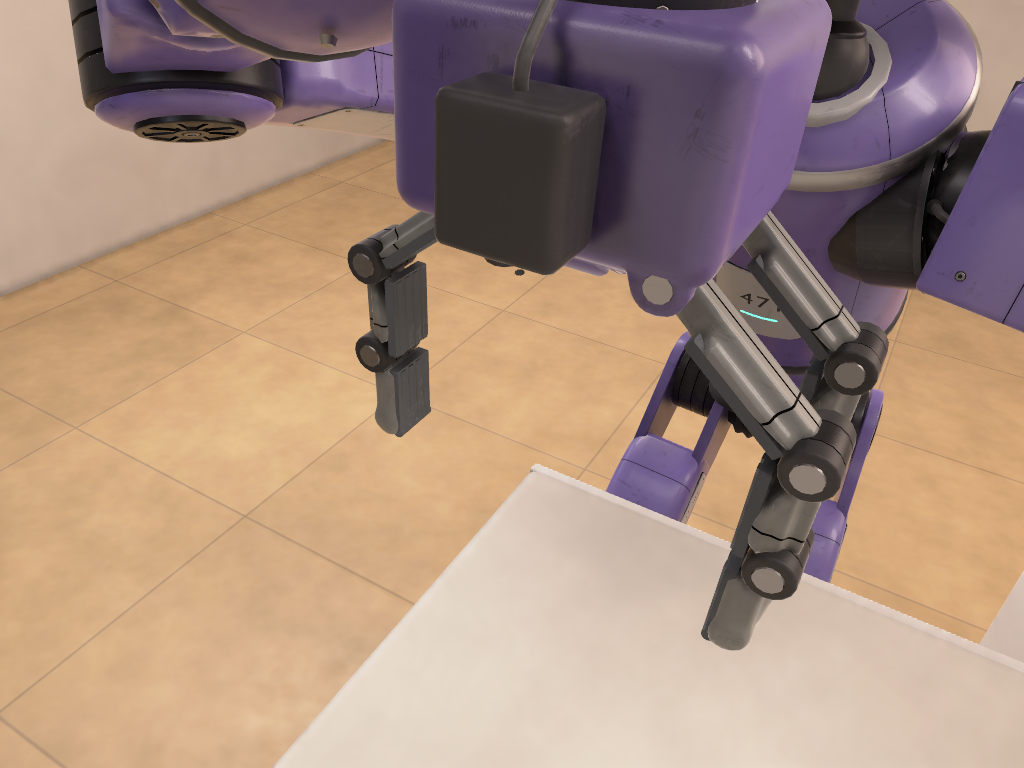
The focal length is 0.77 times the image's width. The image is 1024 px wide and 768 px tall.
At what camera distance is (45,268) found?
273.9 centimetres

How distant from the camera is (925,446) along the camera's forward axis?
2245 millimetres

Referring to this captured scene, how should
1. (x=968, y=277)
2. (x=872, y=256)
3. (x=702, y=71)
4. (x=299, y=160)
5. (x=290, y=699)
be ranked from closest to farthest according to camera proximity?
1. (x=702, y=71)
2. (x=968, y=277)
3. (x=872, y=256)
4. (x=290, y=699)
5. (x=299, y=160)

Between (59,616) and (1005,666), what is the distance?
167.0cm

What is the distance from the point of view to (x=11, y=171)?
2533 millimetres

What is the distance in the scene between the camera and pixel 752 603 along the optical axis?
22.1cm

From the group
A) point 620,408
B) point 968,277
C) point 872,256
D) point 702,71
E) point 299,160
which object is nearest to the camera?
point 702,71

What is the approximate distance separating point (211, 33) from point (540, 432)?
191.6 cm

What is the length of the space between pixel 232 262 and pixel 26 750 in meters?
1.895

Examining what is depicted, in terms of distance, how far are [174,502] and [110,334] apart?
33.70 inches

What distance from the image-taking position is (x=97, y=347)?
241.9 cm

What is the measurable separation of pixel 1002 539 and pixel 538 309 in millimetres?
1514

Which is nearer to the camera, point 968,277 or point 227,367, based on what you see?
point 968,277

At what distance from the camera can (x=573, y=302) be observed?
9.265ft

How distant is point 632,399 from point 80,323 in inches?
68.56

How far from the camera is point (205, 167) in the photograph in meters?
3.193

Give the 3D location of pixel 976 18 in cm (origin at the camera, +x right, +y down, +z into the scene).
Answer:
(193.6, -152.3, 333.4)

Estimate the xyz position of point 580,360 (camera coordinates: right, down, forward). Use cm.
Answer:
(21.5, -7.4, 251.3)

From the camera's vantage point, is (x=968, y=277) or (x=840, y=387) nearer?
(x=840, y=387)

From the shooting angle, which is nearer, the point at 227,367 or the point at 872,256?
the point at 872,256

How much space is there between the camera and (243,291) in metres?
2.755

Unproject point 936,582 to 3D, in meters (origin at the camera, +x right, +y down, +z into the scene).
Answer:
(0.967, 0.452, 1.823)

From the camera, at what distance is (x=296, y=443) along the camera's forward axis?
2.100m
